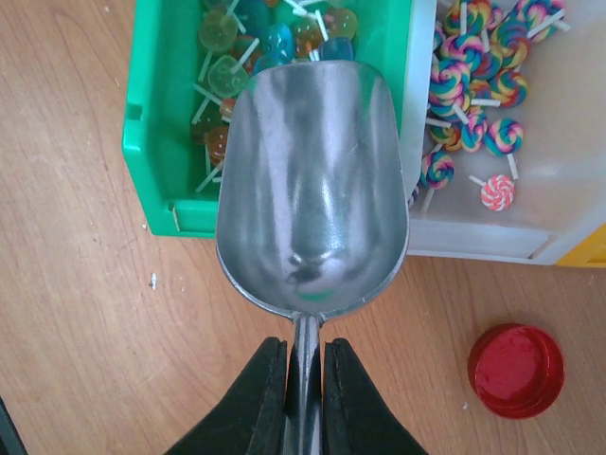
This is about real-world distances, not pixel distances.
The spot at [24, 413] and the spot at [28, 300]: distance? 7.3 cm.
What's the camera depth reading for the spot at [24, 413]? 23.4 cm.
When you look at this photo, can you tell me which of the two, the spot at [472, 99] or the spot at [380, 204], is positioned farther away from the camera that took it? The spot at [472, 99].
Compute the norm of the vector from the spot at [472, 99] to the spot at [186, 369]. 25.4 cm.
